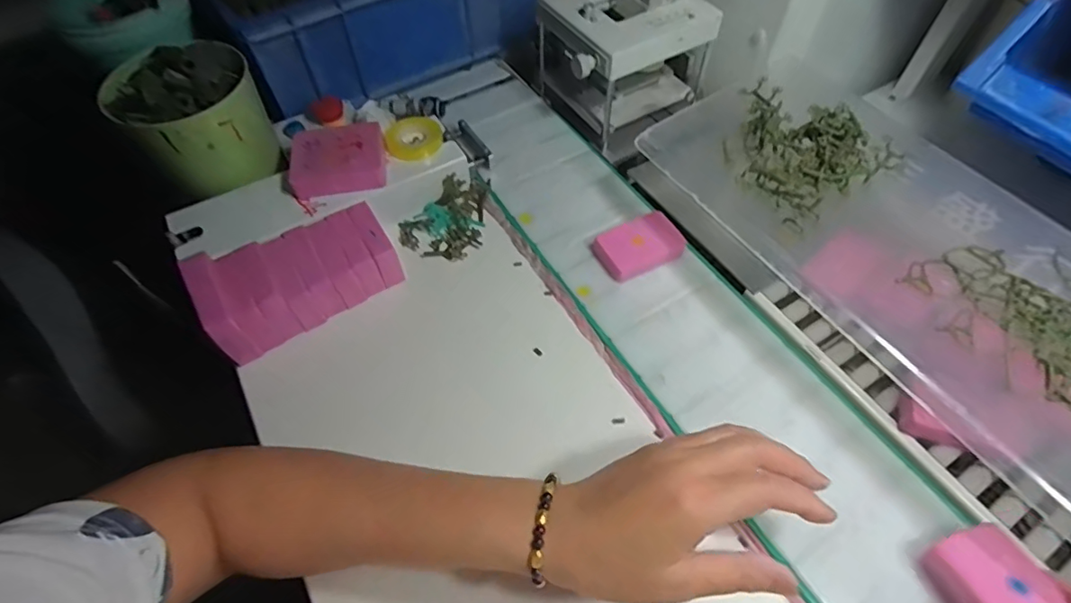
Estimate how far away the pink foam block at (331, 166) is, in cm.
46.6
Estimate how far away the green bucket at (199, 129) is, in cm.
46.6
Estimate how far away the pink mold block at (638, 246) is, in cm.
46.4
